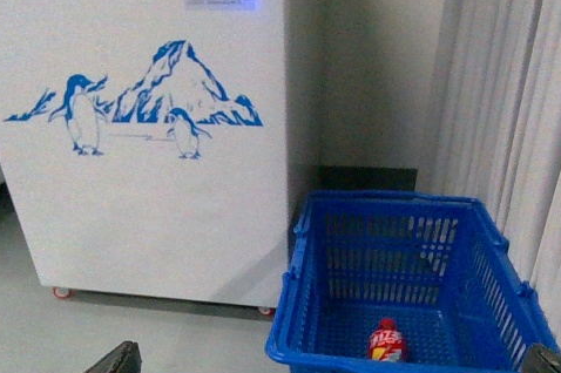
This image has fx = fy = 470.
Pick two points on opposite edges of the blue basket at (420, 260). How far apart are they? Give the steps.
Actual size ≈ 32.4 cm
Edges: (276, 315), (557, 347)
Apparent size = √((557 - 276)² + (347 - 315)²) = 283 px
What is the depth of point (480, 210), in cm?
77.1
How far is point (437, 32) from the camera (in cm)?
98.7
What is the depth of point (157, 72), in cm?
66.9
